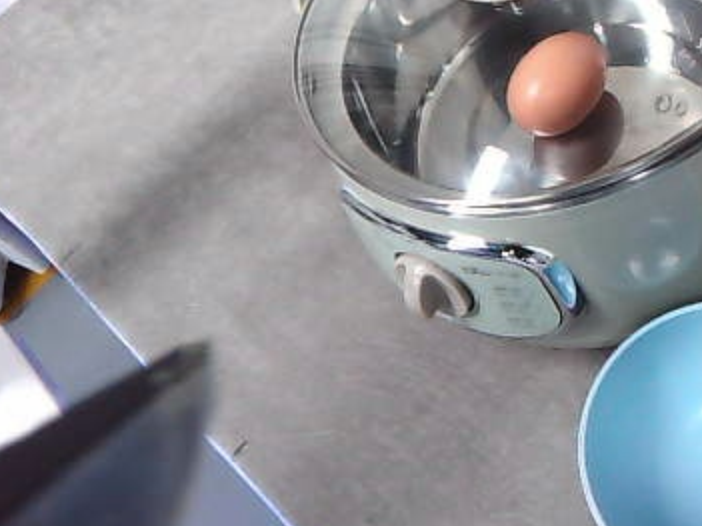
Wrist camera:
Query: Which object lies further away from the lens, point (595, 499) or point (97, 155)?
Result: point (97, 155)
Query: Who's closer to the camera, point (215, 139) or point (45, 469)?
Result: point (45, 469)
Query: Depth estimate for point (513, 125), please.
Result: 48.6 centimeters
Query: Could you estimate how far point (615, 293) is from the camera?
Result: 36.5 centimeters
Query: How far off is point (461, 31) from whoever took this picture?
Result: 47.1 centimeters
